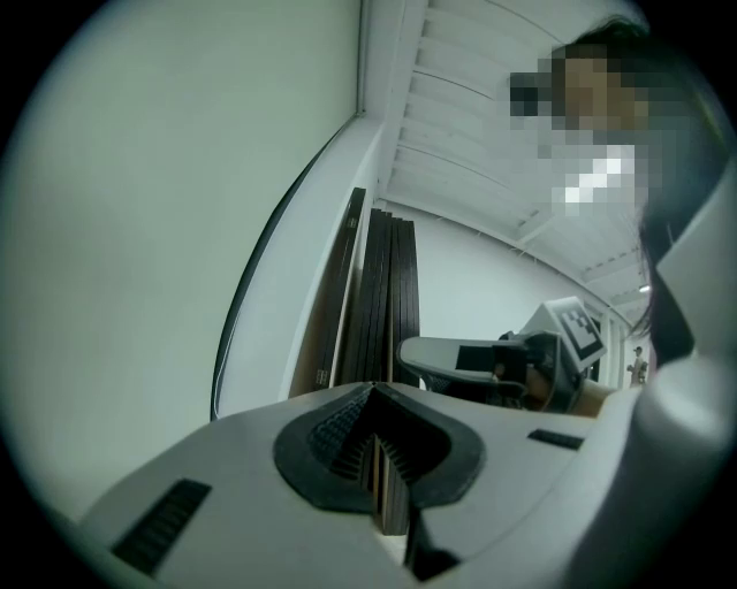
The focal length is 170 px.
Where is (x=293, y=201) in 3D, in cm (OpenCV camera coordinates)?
(-35.0, -42.0, 69.1)

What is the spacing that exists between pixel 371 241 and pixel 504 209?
204.2cm

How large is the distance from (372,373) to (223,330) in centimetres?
61.4

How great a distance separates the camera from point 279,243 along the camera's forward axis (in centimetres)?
64.2

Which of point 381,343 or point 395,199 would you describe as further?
point 395,199

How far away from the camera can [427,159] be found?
146.9 centimetres

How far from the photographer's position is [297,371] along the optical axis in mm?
610

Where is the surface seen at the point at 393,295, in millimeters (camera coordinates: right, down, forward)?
(105, 1, 812)

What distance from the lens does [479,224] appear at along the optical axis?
198.2 centimetres

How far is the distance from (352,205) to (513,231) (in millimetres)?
2510

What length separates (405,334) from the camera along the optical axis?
777 mm

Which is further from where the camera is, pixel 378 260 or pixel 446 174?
pixel 446 174

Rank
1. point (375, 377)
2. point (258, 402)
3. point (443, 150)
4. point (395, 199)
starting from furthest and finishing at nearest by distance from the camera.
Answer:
point (395, 199), point (443, 150), point (375, 377), point (258, 402)

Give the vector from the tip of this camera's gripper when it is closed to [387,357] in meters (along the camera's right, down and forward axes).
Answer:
(0.065, 0.223, 0.631)

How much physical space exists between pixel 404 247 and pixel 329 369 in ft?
2.24

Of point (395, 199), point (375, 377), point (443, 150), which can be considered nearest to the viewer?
point (375, 377)

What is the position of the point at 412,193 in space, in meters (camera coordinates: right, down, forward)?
(0.518, -1.254, 1.944)

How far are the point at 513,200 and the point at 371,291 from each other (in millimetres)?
2141

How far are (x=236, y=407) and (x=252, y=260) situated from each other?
0.57 m

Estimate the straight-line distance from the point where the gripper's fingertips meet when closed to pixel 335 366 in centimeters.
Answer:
60.0

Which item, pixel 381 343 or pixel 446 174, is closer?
pixel 381 343

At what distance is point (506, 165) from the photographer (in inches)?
47.98

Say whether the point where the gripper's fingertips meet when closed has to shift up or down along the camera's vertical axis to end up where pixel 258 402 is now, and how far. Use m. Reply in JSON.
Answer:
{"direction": "down", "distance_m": 0.336}

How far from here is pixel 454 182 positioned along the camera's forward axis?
5.364 ft

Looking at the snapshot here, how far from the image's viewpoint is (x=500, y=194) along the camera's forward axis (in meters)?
1.56

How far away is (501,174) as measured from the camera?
1330 millimetres

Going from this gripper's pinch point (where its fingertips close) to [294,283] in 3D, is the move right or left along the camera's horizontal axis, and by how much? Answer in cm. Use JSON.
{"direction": "left", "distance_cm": 29.4}
